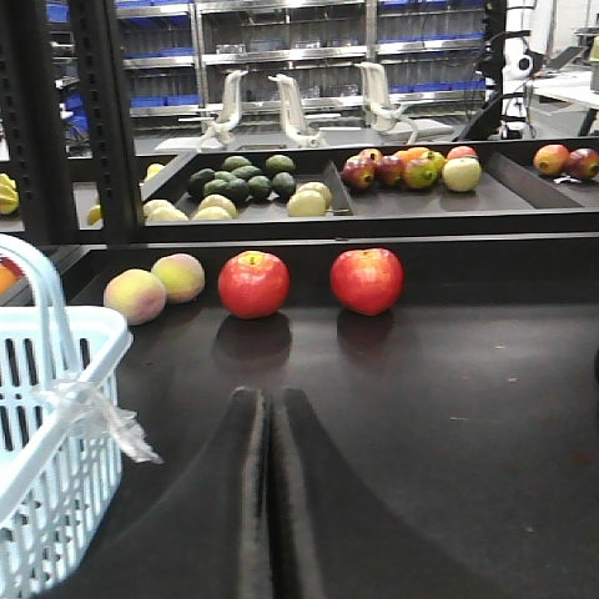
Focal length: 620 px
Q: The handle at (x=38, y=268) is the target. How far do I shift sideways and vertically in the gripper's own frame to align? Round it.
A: Left 14 centimeters, down 6 centimeters
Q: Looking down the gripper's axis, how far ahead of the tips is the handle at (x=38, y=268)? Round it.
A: ~26 centimeters
